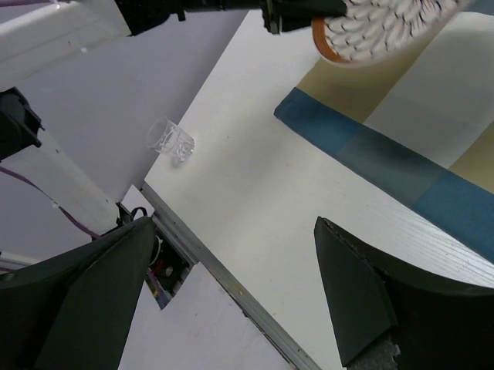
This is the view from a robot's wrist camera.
fingertips to the patterned plate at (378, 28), forward component along the approach axis only? Roughly is fine. Use a full sentence.
For the fingertips to be even with the patterned plate, the arm must advance 10 inches.
Could you work out how far sideways the hand must move to line up with the patterned plate? Roughly is fine. Use a full sentence.
For the fingers to line up with the patterned plate, the hand should shift 6 inches to the right.
